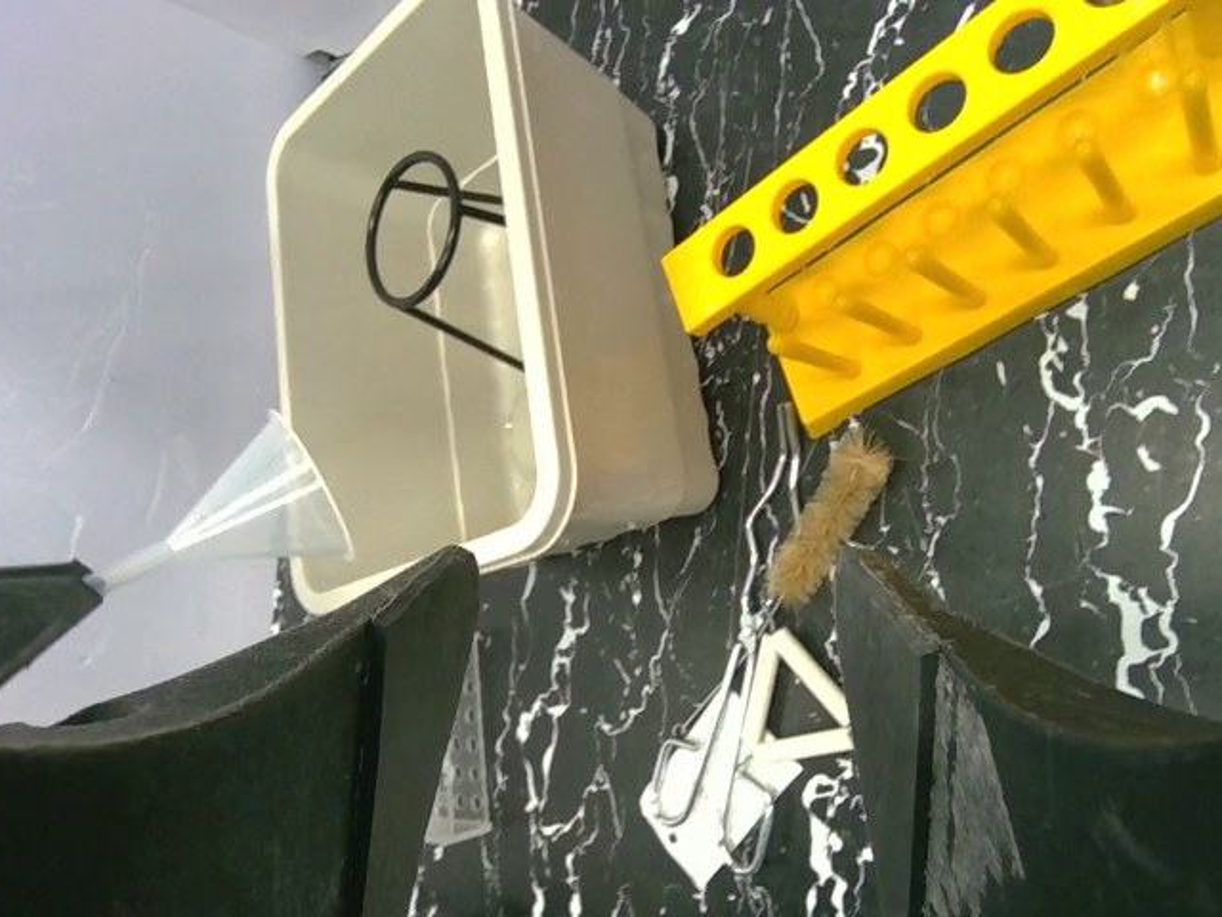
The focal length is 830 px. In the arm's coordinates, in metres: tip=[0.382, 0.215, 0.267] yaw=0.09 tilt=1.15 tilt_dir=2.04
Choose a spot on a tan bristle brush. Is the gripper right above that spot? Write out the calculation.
Tan bristle brush: pixel (858, 459)
Spot straight below the gripper: (1054, 568)
Error right in the image ≈ -0.074 m
Error up in the image ≈ 0.050 m
Image right, in the arm's axes = (cos(yaw), sin(yaw)) = (cos(0.09), sin(0.09)) = (0.996, 0.090)
Image up, in the arm's axes = (-sin(yaw), cos(yaw)) = (-0.090, 0.996)
Move = error right × image right + error up × image up = -0.074 × (0.996, 0.090) + 0.050 × (-0.090, 0.996) = (-0.078, 0.043) m
Goal = tip + move = (0.382, 0.215) + (-0.078, 0.043) = (0.304, 0.258) m
Length of the move = √((-0.078)² + 0.043²) = 0.089 m
Lined up (within 0.02 m)? 0.089 ≥ 0.02, so no
